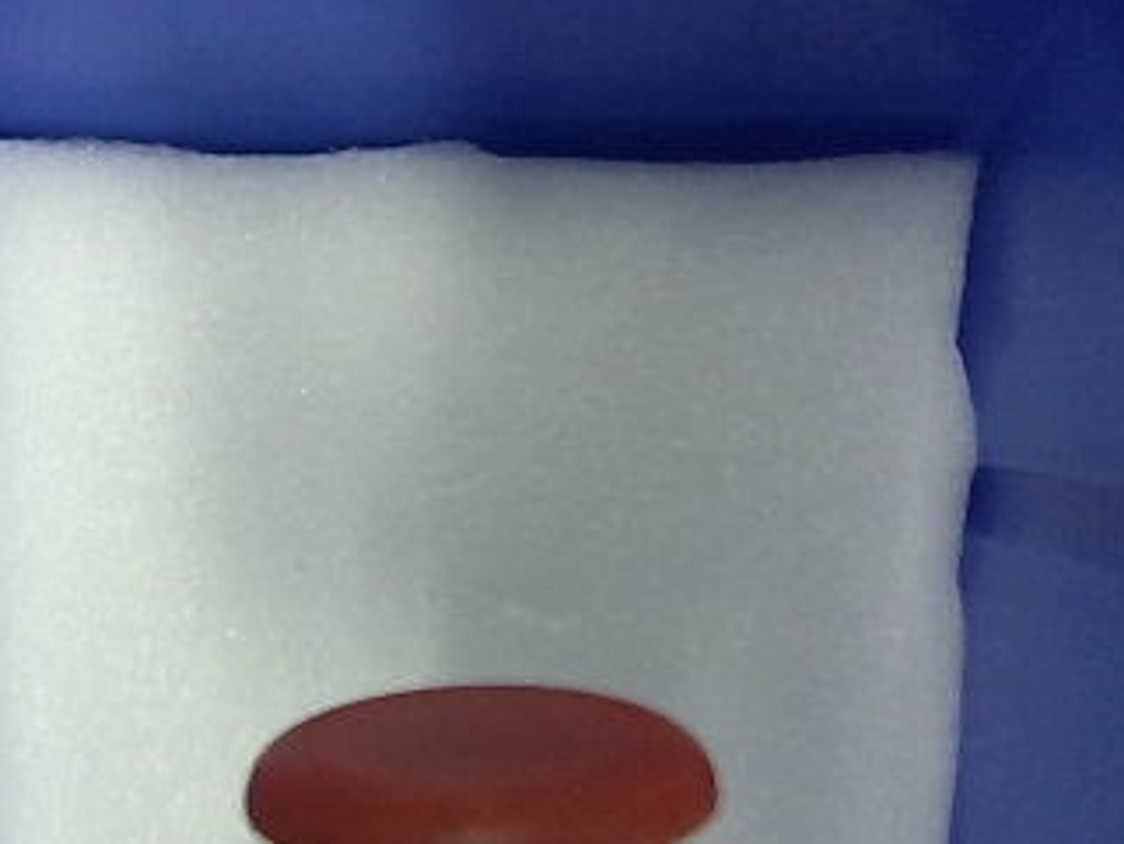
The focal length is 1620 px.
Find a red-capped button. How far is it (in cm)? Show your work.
Position in the image: (463, 807)
Edge pixels: (250, 808), (709, 808)
Apparent size = 709 - 250 = 459 px
True size ≈ 3.7 cm
Distance from the camera = focal length * true size / apparent size = 1620 * 3.7 / 459 = 13.1 cm
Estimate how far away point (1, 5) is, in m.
0.239
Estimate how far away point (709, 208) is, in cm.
26.6
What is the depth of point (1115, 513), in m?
0.217
